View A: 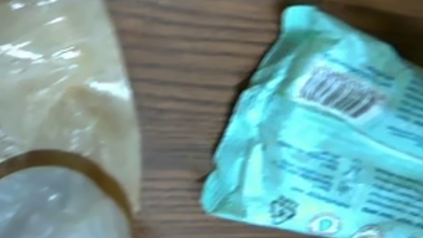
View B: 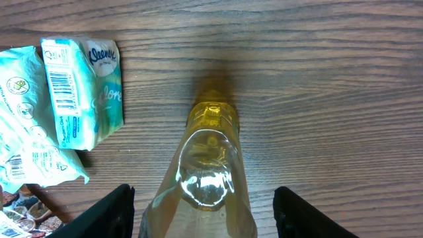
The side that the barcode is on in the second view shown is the left.
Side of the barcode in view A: right.
